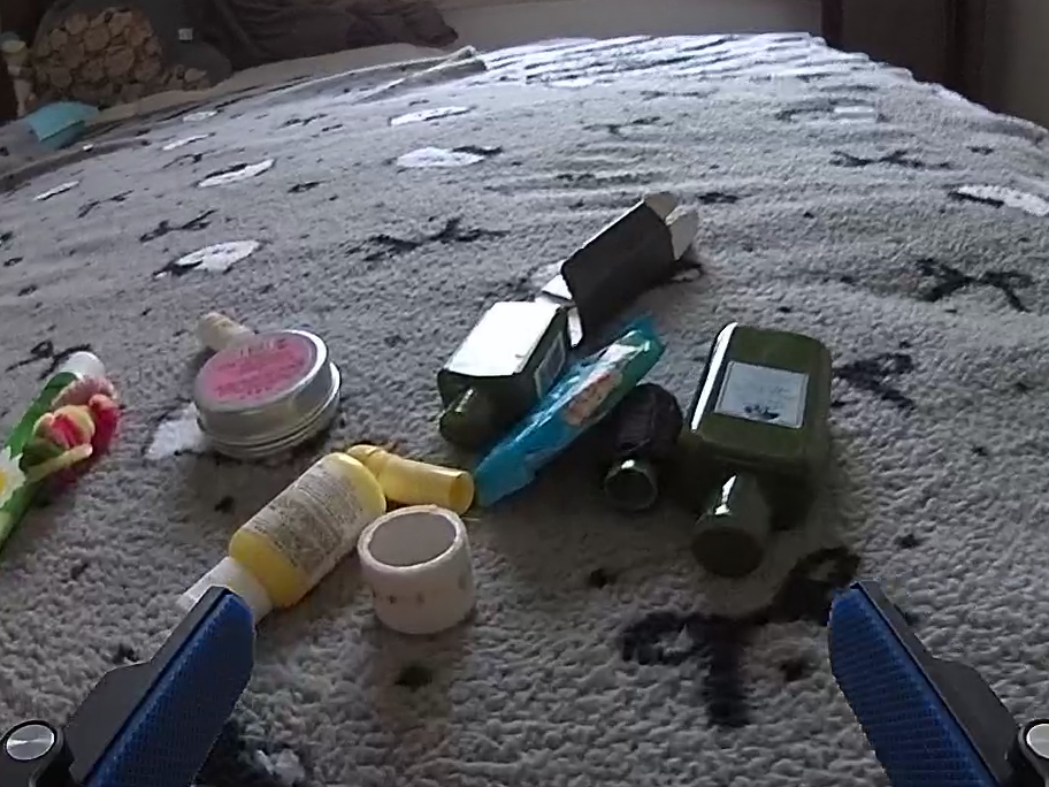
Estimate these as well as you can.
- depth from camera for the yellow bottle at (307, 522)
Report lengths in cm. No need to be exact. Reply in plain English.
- The z-distance from the camera to the yellow bottle at (307, 522) is 22 cm.
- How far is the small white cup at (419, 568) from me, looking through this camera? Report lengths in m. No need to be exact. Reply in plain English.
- From the lens, the small white cup at (419, 568) is about 0.19 m away.
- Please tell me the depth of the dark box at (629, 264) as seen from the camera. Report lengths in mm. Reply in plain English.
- The dark box at (629, 264) has a depth from the camera of 356 mm.
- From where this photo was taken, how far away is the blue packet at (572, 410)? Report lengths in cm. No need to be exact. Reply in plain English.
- From the lens, the blue packet at (572, 410) is about 24 cm away.
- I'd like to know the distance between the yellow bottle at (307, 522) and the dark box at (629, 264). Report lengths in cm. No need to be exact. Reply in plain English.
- Going straight from the yellow bottle at (307, 522) to the dark box at (629, 264) covers 21 cm.
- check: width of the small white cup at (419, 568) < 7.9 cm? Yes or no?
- yes
